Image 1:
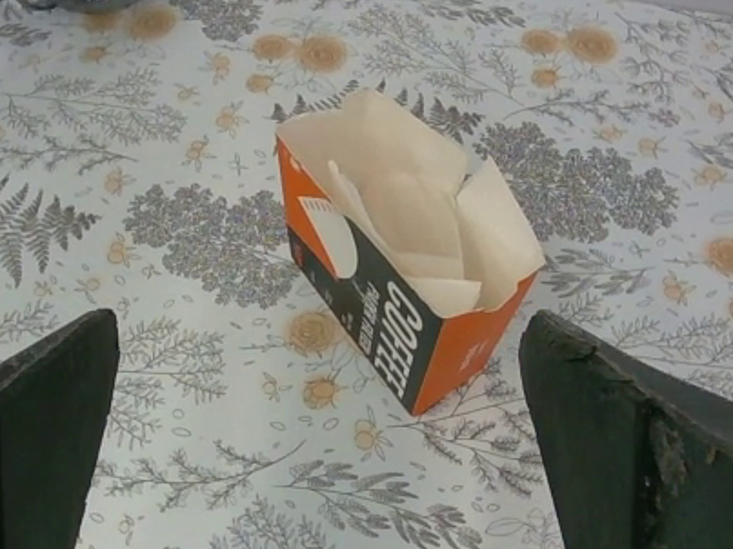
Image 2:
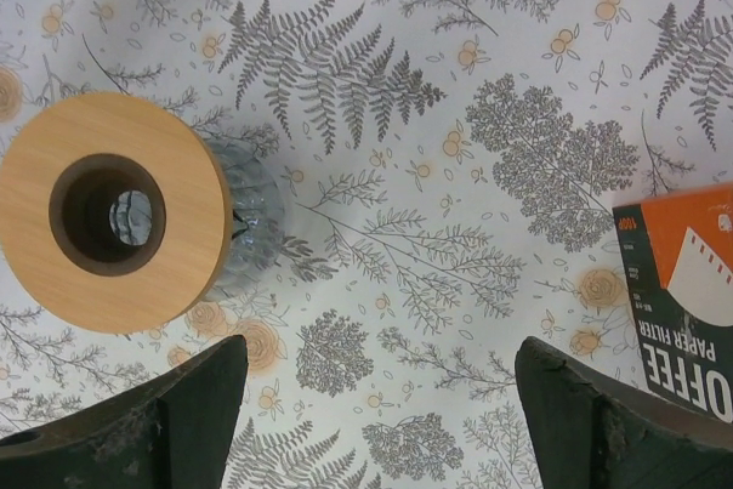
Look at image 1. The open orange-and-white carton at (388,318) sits 14.3 inches from the camera.
